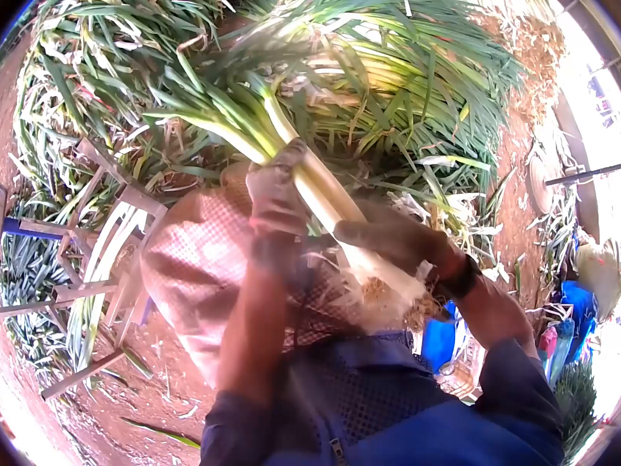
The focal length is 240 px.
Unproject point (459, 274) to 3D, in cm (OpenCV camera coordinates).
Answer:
(18.3, 5.0, 24.7)

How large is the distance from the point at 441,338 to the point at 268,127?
31.70 inches

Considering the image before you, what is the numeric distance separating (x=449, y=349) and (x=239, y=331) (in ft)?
2.670

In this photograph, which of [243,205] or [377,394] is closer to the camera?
[377,394]

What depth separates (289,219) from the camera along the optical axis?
0.288m

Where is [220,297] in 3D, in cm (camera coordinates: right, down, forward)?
(-14.9, 10.7, 36.3)

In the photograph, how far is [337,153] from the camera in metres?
0.860

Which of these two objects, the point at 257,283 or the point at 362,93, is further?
the point at 362,93

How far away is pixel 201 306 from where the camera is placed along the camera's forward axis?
1.162ft

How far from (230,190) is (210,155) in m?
0.558

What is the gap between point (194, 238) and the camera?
35.1 cm

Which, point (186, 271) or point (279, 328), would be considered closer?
point (279, 328)

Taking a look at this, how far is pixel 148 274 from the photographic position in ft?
1.133

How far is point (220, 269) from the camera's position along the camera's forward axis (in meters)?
0.363

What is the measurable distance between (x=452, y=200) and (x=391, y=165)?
302 mm

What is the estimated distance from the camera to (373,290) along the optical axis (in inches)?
9.35

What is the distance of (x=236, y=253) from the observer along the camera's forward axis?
342 mm

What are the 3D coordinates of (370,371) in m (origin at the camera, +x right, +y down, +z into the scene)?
(0.063, 0.145, 0.213)

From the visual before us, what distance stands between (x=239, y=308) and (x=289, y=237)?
0.348ft

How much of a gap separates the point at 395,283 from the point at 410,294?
0.062 feet

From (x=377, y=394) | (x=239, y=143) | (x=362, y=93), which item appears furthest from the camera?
(x=362, y=93)

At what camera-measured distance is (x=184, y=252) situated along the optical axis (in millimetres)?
361

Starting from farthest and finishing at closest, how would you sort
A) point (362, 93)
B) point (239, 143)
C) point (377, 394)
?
point (362, 93), point (239, 143), point (377, 394)
